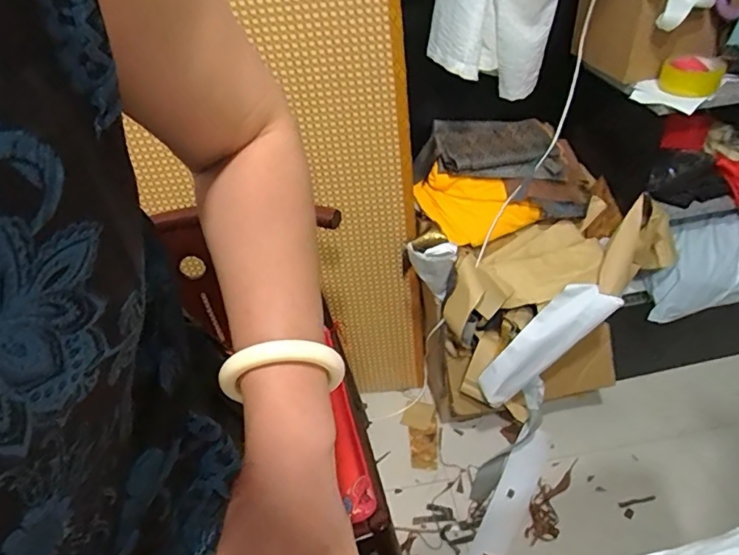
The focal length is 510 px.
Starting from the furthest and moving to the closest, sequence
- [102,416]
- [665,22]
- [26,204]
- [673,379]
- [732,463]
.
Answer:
[673,379] > [732,463] > [665,22] > [102,416] > [26,204]

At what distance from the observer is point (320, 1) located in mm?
852

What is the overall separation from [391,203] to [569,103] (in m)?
0.455

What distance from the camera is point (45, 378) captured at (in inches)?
7.01

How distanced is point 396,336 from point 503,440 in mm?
405

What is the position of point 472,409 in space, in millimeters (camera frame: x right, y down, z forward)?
(256, 330, 1280)

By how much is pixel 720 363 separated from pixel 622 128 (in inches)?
37.66

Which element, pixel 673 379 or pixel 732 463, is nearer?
pixel 732 463

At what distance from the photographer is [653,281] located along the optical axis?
1.203 m

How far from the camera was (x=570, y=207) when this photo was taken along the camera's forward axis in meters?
1.122

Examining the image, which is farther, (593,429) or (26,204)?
(593,429)

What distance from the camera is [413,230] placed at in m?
1.173

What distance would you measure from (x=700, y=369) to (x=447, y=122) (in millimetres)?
1133

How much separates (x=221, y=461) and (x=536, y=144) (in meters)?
1.025

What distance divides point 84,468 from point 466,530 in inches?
47.25

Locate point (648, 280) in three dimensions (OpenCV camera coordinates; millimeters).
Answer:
(658, 7, 1207)

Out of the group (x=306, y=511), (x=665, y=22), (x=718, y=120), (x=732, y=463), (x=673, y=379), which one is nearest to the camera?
(x=306, y=511)

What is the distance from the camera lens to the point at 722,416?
143.8cm

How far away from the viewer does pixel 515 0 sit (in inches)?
36.81

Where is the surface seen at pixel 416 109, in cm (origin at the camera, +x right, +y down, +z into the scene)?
(10.7, -38.4, 117.3)

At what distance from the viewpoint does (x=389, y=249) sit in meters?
1.202

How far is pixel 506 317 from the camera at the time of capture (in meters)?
1.135
